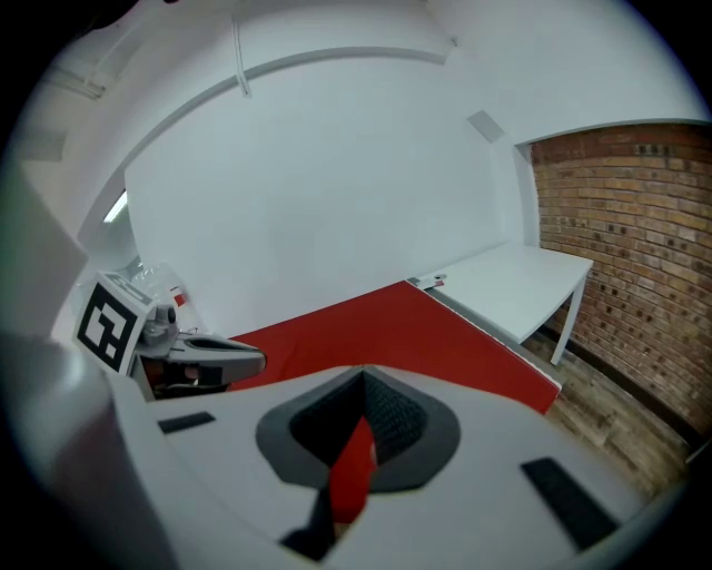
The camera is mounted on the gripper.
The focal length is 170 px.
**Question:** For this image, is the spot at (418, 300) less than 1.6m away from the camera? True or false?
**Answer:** true

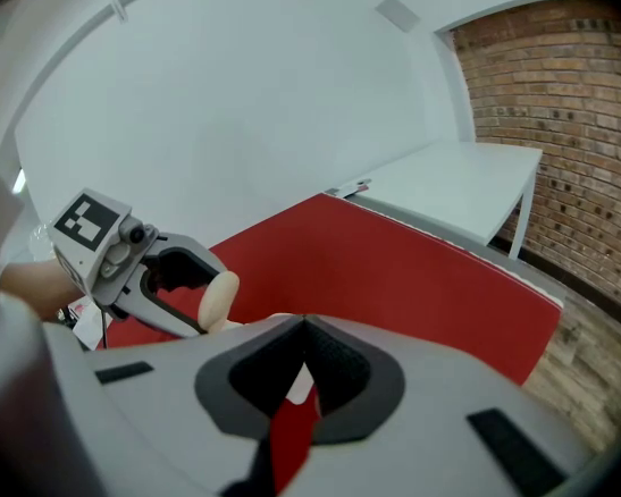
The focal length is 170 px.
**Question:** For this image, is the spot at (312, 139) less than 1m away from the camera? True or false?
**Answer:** true

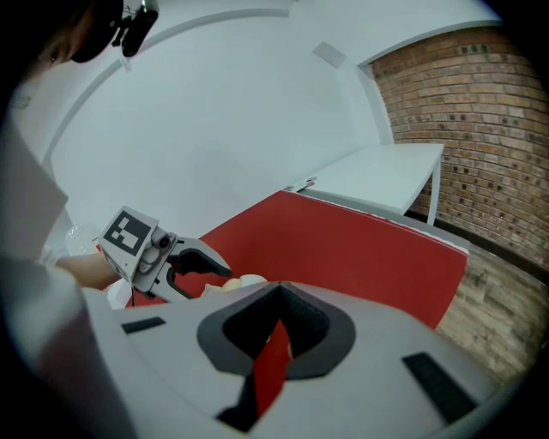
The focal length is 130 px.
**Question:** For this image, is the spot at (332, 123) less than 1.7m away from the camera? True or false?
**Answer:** true

